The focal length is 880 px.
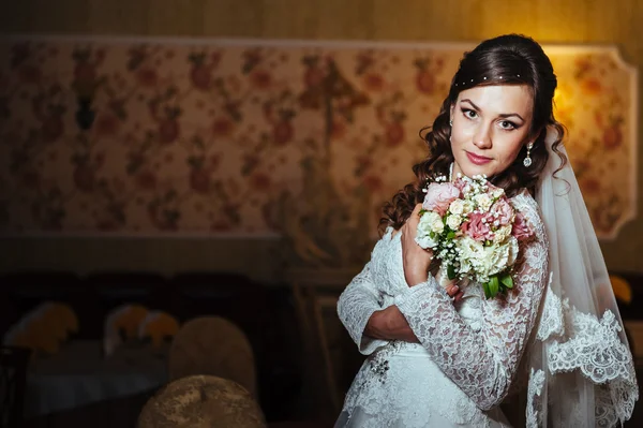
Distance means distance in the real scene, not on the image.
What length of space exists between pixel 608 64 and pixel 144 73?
3341 mm

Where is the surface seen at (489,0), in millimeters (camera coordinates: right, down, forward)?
(1221, -1552, 6422)

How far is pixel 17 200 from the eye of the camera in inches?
247

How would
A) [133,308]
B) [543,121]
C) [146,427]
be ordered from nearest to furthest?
[543,121] → [146,427] → [133,308]

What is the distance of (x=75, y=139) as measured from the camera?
20.5 feet

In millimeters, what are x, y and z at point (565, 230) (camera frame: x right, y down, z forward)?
(575, 38, 2080)

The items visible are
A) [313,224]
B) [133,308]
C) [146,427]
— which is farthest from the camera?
[313,224]

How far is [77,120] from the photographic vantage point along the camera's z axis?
6254 millimetres

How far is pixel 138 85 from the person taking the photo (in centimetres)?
625

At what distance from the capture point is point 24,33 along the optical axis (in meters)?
6.27

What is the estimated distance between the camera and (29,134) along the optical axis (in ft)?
20.6

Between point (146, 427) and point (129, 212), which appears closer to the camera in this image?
point (146, 427)

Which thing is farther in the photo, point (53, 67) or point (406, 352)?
point (53, 67)

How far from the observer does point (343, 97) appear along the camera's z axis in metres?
6.28

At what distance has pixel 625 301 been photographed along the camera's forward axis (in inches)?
222

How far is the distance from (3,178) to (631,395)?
5.17m

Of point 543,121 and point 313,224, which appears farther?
point 313,224

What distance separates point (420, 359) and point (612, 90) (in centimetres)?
492

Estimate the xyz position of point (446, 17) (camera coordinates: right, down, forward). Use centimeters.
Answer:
(90, -142, 638)

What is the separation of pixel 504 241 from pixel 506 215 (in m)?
0.06

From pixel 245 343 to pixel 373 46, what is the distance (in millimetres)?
3093

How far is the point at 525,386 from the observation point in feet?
7.22

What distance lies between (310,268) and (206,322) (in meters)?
2.11
